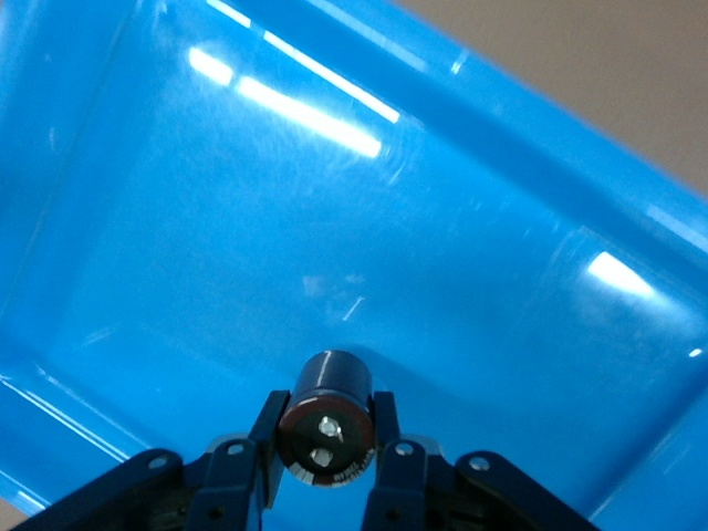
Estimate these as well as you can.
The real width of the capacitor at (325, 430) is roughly 2.9 cm.
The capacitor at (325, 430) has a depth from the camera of 13.7 cm.
